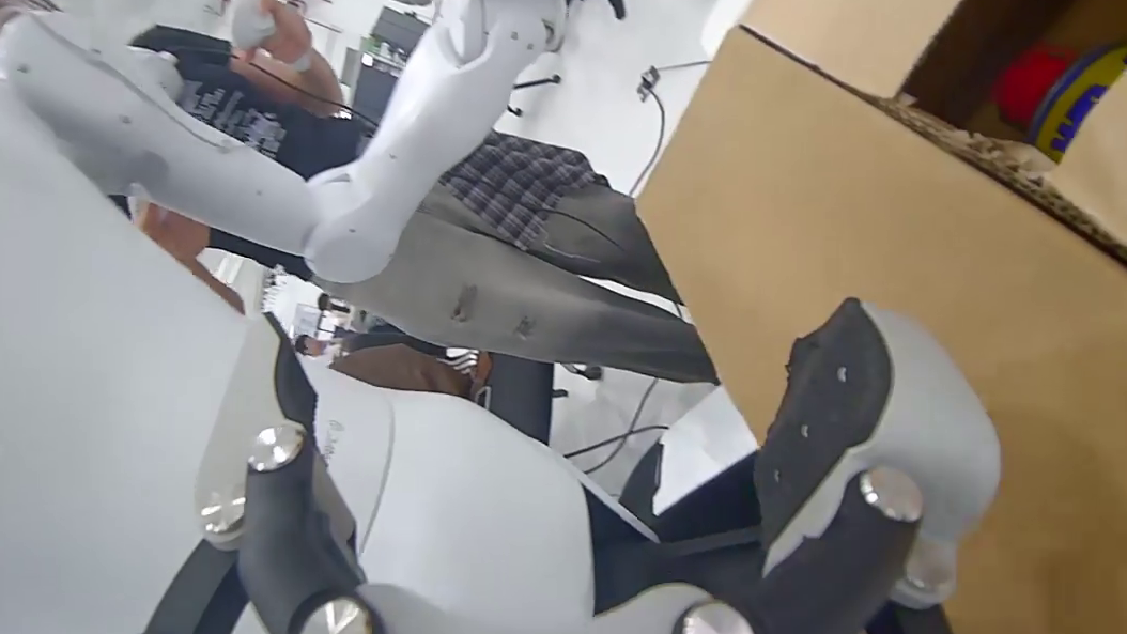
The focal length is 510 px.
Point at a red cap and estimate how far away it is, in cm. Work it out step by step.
Pixel: (1035, 74)
Opposite edges: (1002, 118), (1049, 47)
Span in the image = sqrt((1049 - 1002)**2 + (118 - 47)**2) = 85 px
Real span ~ 3.8 cm
Distance = focal length * real span / span in the image = 510 * 3.8 / 85 = 22.8 cm
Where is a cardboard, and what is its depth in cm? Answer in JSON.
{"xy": [1063, 385], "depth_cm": 11.1}
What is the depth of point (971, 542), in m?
0.12
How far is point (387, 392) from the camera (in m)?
0.41
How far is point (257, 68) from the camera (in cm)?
75.6
